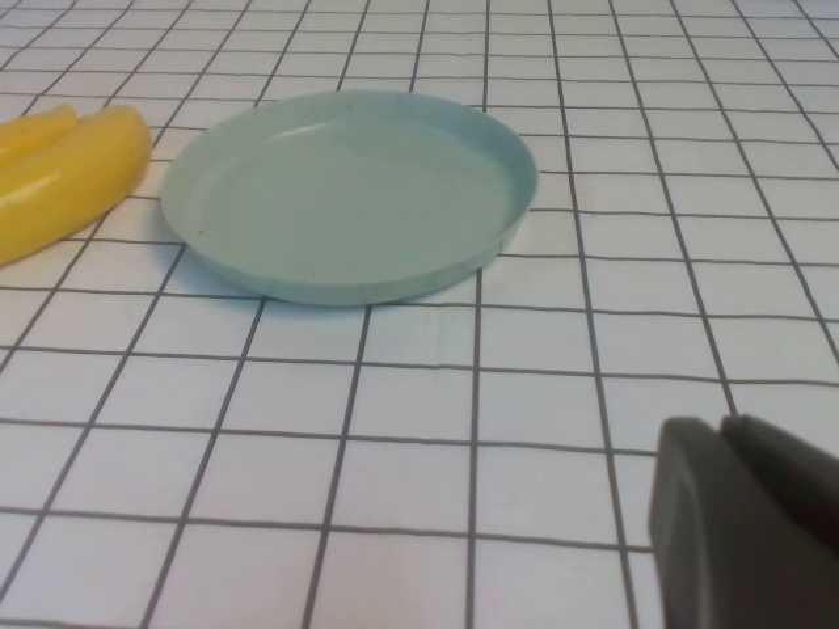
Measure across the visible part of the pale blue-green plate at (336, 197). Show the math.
Real size ≈ 18.7 cm
Edge pixels: (161, 198), (531, 198)
Apparent size = 531 - 161 = 370 px
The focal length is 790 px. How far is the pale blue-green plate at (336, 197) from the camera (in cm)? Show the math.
Distance from the camera = focal length * real size / apparent size = 790 * 18.7 / 370 = 39.9 cm
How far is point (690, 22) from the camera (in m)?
0.610
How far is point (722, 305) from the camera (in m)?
0.360
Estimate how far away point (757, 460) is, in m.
0.100
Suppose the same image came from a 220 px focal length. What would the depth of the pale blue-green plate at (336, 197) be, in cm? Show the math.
Distance from the camera = focal length * real size / apparent size = 220 * 18.7 / 370 = 11.1 cm
